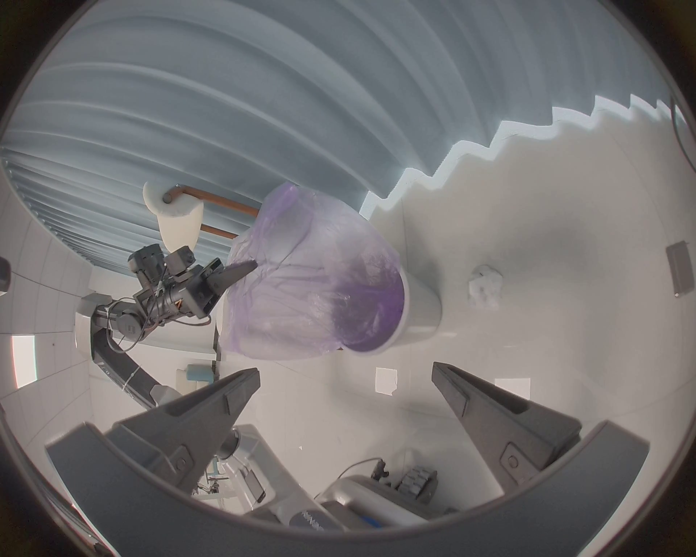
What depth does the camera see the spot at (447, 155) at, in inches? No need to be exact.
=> 21 in
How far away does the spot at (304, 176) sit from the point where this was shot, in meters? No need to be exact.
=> 0.63 m
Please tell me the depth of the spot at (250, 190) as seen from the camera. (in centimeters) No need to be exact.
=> 68 cm
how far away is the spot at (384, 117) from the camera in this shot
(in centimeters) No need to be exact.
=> 38 cm
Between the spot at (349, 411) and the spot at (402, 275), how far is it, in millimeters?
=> 587 mm
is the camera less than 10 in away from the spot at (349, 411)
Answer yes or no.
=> no
